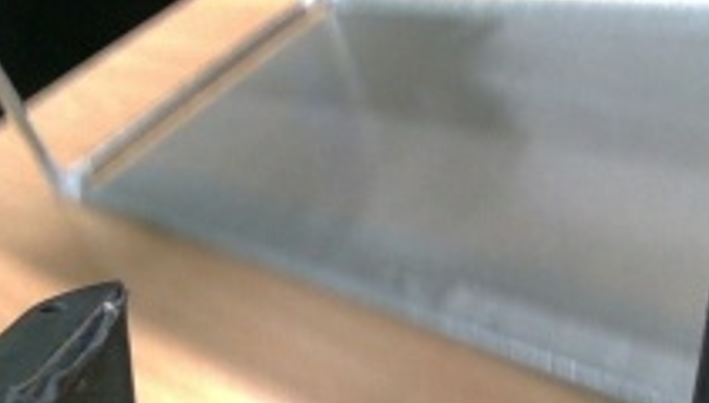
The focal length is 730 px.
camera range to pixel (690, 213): 11.9 inches
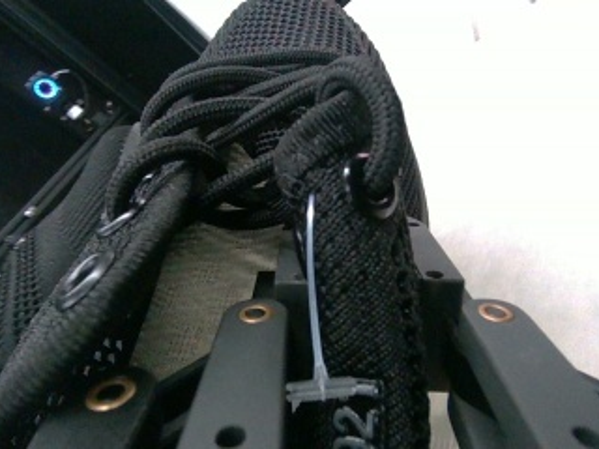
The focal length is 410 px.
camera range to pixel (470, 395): 2.7 inches
